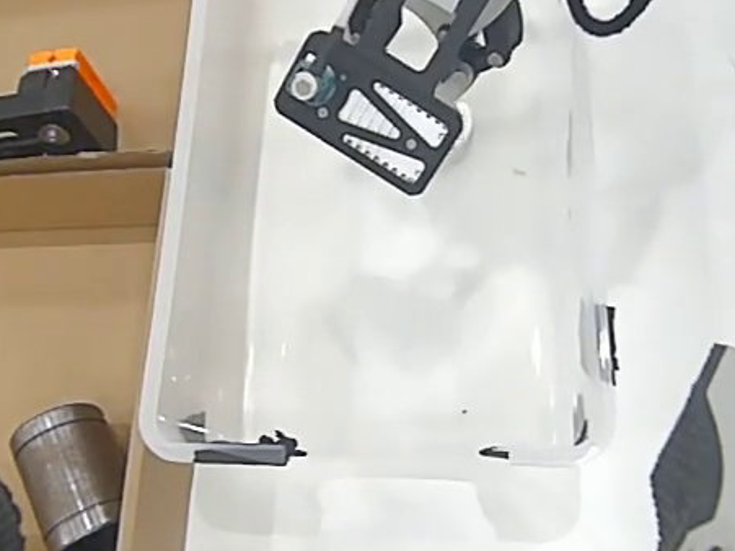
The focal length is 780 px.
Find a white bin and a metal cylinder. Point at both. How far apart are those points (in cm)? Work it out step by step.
White bin: at (372, 325), depth ≈ 43.2 cm
Metal cylinder: at (67, 455), depth ≈ 39.5 cm
Difference across the image ≈ 17.0 cm
Depth difference = 43.2 - 39.5 = 3.7 cm
Straight-line distance = √(difference across the image² + depth difference²) = √(17.0² + 3.7²) = 17.4 cm
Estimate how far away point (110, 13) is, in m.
0.544
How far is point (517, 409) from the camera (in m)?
0.401
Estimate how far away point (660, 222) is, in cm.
41.5
